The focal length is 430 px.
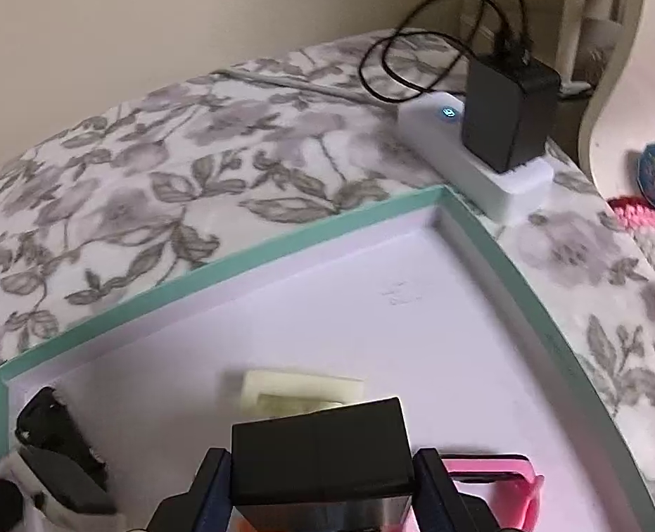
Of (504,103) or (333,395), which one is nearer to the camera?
(333,395)

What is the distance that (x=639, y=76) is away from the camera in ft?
0.714

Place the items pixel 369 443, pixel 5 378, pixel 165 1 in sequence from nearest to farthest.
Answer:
pixel 369 443
pixel 5 378
pixel 165 1

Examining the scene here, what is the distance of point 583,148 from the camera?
0.278 m

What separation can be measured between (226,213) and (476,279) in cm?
16.1

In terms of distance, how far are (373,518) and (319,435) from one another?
0.106 ft

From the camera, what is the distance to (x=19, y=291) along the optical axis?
0.882 feet

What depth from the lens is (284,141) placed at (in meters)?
0.321

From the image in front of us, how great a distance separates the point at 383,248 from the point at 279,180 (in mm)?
95

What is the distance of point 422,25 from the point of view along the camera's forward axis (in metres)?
0.477

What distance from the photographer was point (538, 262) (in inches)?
9.15

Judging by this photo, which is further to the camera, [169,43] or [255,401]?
[169,43]

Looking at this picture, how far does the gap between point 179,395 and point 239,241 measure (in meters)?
0.103

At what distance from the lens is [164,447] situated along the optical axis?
0.186 metres

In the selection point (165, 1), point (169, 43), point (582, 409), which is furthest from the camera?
point (169, 43)

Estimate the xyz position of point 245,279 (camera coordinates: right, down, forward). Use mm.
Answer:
(-44, 7, 229)

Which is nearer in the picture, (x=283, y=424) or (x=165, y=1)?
(x=283, y=424)

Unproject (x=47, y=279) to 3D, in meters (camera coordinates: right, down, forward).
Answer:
(-0.204, 0.001, 0.269)

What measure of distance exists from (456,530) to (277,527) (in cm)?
7.1

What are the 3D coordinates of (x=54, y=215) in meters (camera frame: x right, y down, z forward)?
(-0.231, -0.054, 0.317)

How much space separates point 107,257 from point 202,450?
16.0cm

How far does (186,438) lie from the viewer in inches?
7.38

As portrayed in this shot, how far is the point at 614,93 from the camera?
23.1 cm
